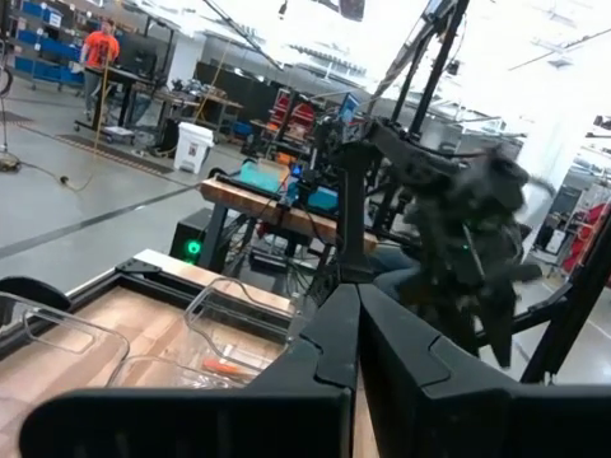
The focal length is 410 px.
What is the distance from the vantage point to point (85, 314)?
615 millimetres

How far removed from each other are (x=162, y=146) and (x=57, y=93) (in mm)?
1850

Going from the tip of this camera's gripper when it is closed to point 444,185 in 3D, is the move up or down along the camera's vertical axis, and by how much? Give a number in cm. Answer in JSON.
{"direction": "up", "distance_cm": 7.3}

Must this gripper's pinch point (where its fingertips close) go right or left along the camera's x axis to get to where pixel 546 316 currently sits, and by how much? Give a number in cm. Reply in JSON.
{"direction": "right", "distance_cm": 37.7}

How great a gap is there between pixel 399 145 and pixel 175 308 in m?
0.456

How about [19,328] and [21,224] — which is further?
[21,224]

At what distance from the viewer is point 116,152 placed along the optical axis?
541.2cm

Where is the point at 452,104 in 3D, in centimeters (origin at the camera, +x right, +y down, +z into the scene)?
(185.8, -156.8, 513.6)

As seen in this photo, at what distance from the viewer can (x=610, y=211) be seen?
61.4 centimetres

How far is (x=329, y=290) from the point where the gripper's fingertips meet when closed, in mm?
567

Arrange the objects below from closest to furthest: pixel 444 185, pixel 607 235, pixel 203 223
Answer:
pixel 444 185, pixel 607 235, pixel 203 223

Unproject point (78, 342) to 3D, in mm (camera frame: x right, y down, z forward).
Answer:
(-299, 150, 550)

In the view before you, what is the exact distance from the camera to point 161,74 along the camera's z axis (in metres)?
5.490

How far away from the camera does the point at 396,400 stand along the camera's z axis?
0.229 ft

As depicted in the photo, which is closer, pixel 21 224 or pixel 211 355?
pixel 211 355

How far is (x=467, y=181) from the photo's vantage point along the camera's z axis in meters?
0.466

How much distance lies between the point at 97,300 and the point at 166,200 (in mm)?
3849

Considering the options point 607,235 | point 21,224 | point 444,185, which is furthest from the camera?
point 21,224

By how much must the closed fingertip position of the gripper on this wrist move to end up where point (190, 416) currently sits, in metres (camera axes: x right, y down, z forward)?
(-0.024, -0.004, -0.074)

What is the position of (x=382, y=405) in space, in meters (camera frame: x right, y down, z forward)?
(0.015, 0.034, 0.079)

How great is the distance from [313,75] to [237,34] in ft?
3.569

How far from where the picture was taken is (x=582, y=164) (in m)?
5.098

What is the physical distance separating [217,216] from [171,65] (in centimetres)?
444.3

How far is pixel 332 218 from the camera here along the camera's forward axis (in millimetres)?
1814

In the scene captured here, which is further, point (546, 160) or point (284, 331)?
point (546, 160)

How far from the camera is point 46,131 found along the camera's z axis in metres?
5.278

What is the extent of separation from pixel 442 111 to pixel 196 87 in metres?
3.235
